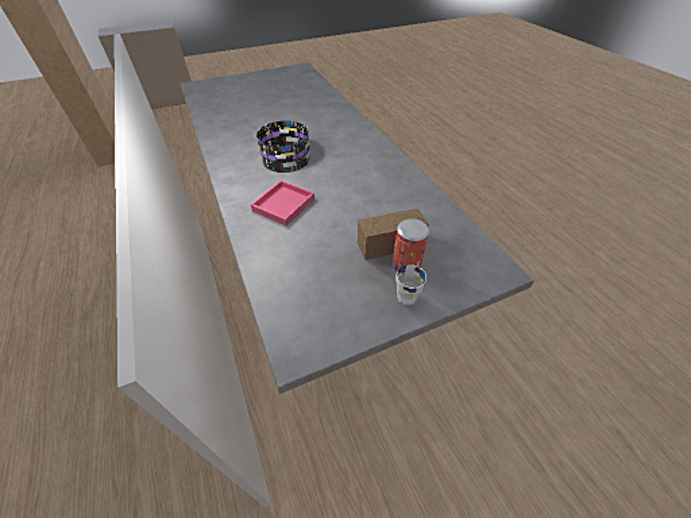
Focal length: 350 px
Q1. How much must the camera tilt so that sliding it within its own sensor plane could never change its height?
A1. Approx. 42°

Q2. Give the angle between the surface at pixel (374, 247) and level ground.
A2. Approx. 90°

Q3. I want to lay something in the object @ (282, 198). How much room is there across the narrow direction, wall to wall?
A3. Approx. 0.107 meters

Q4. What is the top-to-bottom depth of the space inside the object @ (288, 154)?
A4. Approx. 0.087 meters

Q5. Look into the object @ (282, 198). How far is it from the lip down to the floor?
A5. Approx. 0.018 meters

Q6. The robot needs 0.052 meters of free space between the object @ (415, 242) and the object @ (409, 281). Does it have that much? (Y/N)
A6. N

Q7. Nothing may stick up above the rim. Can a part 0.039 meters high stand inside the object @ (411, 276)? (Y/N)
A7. Y

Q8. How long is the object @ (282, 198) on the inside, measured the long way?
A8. Approx. 0.120 meters

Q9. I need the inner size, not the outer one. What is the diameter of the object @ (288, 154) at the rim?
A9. Approx. 0.154 meters

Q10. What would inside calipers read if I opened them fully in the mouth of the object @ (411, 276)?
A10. Approx. 0.058 meters

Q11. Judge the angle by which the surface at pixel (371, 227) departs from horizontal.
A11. Approx. 1°

